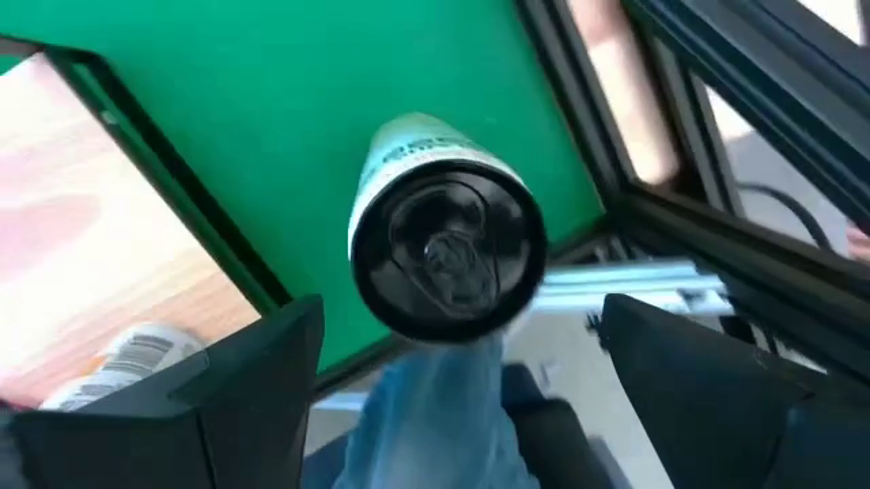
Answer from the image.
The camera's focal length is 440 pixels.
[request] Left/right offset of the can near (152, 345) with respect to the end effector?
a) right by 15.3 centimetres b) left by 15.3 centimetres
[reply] b)
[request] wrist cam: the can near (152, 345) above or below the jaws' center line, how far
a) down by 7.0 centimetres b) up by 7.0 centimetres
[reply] a)
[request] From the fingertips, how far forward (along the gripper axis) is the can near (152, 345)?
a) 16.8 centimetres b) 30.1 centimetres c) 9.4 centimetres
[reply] c)
